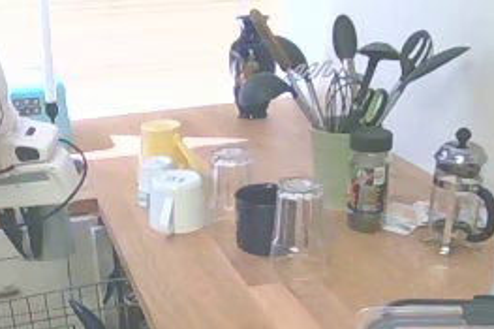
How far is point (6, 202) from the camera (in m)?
1.04
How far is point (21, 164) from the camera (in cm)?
98.4
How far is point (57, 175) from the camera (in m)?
0.99
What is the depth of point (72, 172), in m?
1.01
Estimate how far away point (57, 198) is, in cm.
102.0
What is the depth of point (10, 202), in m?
1.04
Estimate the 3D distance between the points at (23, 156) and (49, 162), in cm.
3.5
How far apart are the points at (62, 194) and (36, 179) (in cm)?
4.1
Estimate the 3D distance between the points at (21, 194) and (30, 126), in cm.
9.7
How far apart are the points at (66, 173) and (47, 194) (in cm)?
4.5
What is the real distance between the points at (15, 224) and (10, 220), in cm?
1.0
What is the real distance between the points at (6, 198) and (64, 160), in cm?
10.5
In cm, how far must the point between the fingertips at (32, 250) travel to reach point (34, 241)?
3.1
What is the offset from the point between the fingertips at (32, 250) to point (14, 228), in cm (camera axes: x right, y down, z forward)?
-2.2, -3.4, -3.5
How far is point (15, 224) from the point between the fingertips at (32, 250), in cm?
5.9
